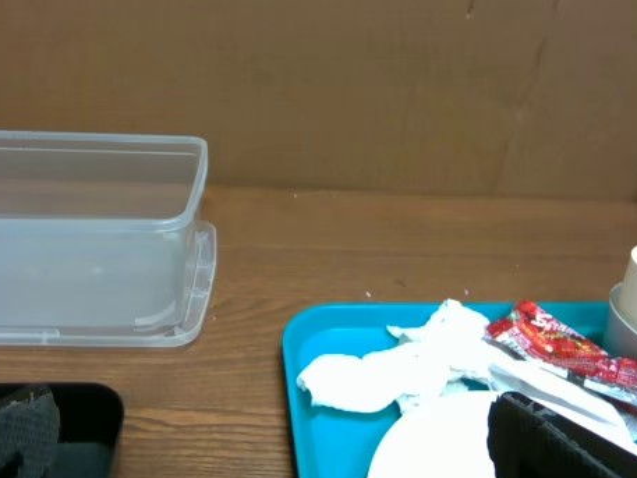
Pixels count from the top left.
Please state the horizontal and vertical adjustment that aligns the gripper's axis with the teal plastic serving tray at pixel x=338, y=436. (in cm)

4 to the right / 16 down

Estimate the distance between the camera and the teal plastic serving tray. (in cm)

28

